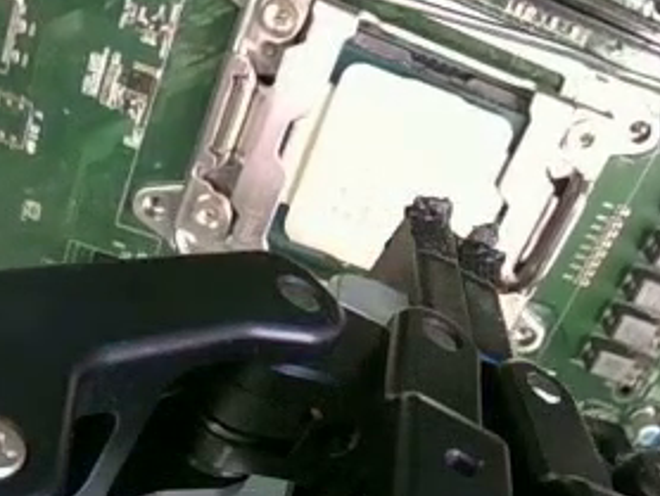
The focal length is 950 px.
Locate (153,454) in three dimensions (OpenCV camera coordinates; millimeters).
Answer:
(-20, 23, 105)

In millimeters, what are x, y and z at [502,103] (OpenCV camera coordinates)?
(36, -30, 202)

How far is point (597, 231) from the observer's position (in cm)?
21.8

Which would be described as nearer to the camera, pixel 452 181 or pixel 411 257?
pixel 411 257

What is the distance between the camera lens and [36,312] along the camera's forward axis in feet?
0.290

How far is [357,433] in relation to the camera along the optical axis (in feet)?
0.356

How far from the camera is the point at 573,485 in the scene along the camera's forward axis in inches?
3.84

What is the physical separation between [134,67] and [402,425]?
13.2 centimetres

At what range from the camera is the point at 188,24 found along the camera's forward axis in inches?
7.84

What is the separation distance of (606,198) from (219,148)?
3.44 inches

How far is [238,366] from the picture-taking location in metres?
0.105

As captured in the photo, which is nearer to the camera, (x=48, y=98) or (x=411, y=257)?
(x=411, y=257)

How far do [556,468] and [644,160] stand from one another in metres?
0.125

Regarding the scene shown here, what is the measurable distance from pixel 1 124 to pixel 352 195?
77 mm

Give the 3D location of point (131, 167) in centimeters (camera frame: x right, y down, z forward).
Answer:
(-4.4, -1.8, 21.2)

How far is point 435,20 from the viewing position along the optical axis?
0.643 feet

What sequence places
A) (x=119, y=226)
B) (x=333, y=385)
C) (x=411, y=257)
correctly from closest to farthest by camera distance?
1. (x=333, y=385)
2. (x=411, y=257)
3. (x=119, y=226)

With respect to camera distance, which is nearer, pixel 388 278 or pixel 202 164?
pixel 388 278

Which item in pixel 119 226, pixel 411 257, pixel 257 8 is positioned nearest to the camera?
pixel 411 257

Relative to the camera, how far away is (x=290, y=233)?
0.690 ft

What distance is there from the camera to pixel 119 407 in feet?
0.305

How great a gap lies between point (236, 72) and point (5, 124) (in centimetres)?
5.3

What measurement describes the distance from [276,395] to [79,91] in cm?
12.0
